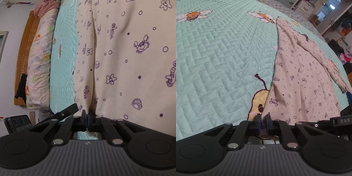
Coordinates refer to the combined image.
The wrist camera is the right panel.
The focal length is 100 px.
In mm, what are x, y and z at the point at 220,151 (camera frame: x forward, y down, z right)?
(49, 39, -27)

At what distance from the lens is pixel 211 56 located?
0.553 feet

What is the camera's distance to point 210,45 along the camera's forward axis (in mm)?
180

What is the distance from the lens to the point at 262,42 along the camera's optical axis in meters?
0.268

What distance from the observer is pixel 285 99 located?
183 mm

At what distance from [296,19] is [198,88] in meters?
1.063

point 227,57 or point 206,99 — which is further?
point 227,57

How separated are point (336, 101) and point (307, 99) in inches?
7.35

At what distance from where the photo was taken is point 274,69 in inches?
9.05

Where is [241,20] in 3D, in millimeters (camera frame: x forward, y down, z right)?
(288, -235, -78)

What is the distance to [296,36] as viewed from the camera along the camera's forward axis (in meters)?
0.423

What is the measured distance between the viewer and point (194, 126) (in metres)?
0.102

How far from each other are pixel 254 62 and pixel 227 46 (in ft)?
0.234

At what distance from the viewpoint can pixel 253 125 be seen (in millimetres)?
99

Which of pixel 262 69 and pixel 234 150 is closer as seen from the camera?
pixel 234 150

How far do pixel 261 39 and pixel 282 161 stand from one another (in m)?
0.294

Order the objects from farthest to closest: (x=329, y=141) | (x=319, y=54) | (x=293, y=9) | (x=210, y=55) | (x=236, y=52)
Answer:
1. (x=293, y=9)
2. (x=319, y=54)
3. (x=236, y=52)
4. (x=210, y=55)
5. (x=329, y=141)
